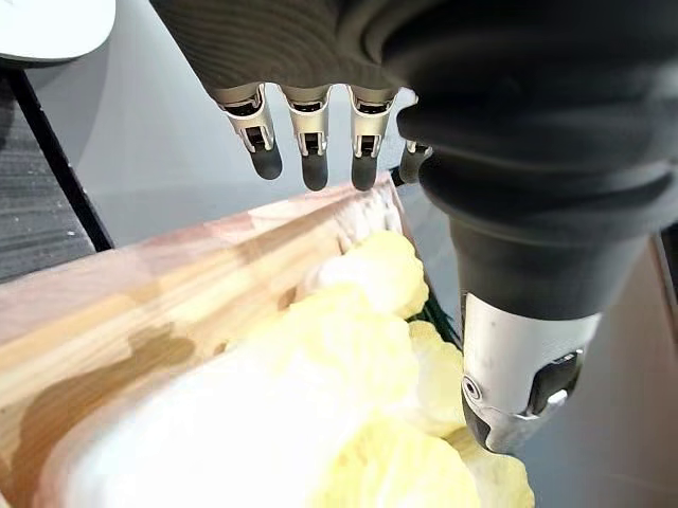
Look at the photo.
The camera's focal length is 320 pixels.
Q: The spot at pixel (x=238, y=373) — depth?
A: 130 mm.
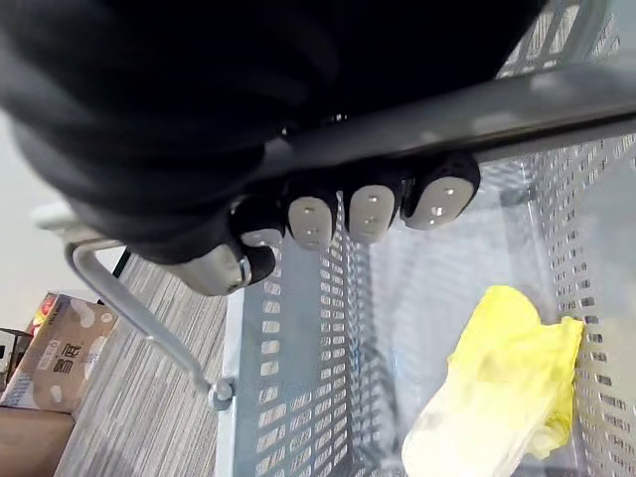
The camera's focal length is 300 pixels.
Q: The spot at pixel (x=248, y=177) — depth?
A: 65 mm.
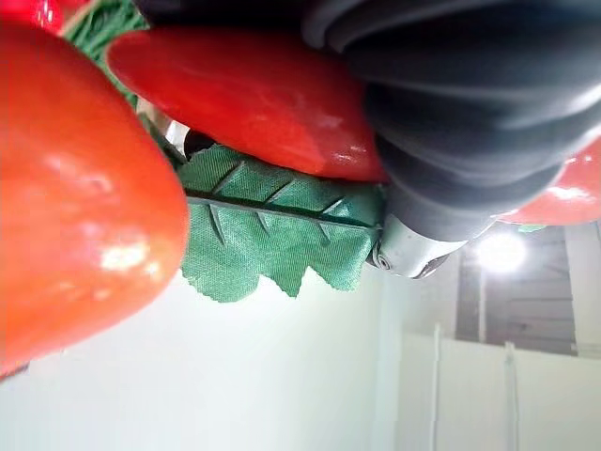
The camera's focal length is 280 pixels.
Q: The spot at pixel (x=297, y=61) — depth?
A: 75 mm.
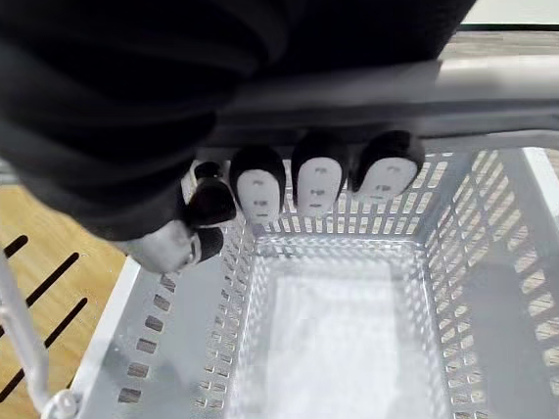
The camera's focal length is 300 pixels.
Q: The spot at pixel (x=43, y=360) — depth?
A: 170 mm.
